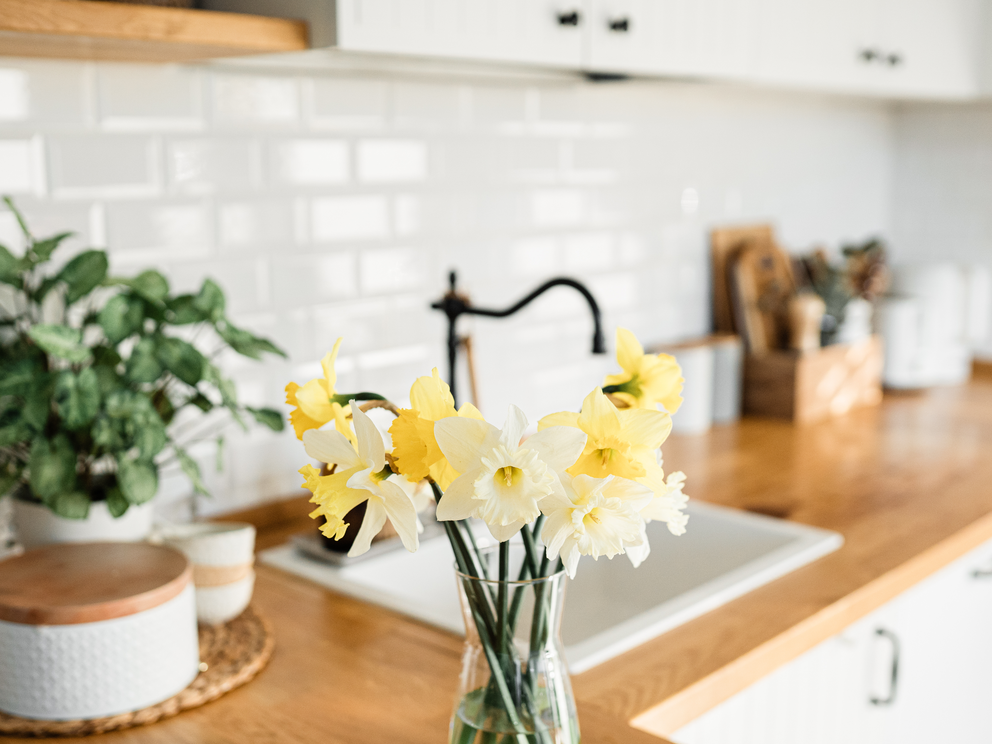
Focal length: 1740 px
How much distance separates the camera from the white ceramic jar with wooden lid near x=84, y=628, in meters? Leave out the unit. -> 1.34
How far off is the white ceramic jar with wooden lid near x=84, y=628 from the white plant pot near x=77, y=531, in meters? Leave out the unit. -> 0.18
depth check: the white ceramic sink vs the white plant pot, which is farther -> white ceramic sink
